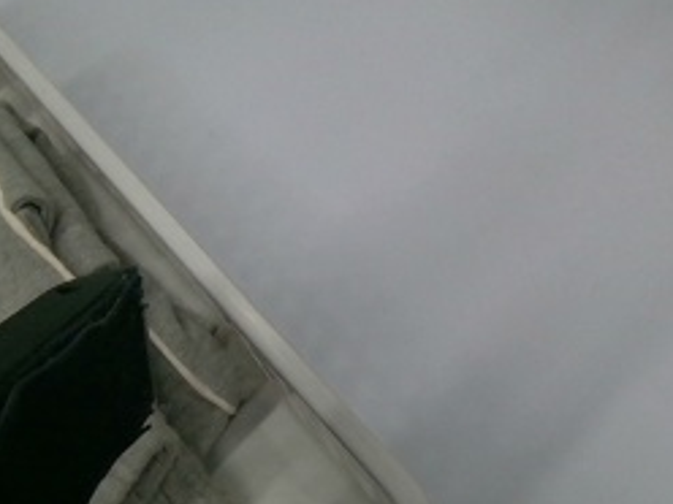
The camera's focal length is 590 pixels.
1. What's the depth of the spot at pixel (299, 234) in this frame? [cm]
Roughly 24.3 cm
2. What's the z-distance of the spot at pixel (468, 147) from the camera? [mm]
Roughly 250 mm
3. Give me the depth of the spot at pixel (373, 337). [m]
Roughly 0.220 m
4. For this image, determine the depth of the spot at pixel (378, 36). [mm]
Roughly 283 mm
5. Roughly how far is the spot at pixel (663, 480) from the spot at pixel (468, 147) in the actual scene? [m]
Roughly 0.148 m
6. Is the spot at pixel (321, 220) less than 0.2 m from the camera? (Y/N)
N
